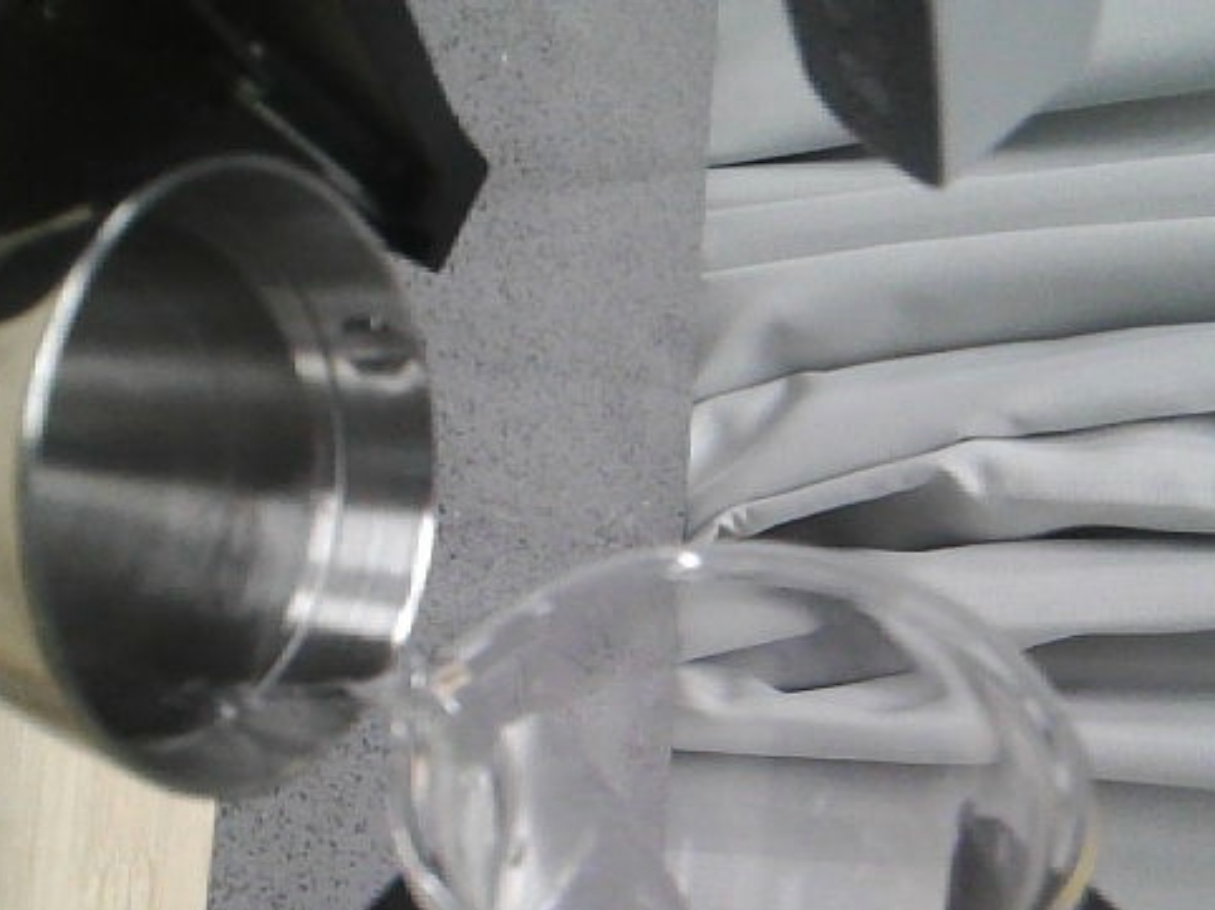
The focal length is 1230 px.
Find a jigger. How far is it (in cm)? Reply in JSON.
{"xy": [182, 402], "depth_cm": 10.1}
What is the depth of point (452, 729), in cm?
10.3
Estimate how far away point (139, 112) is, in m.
0.114
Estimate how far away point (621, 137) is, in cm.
51.8
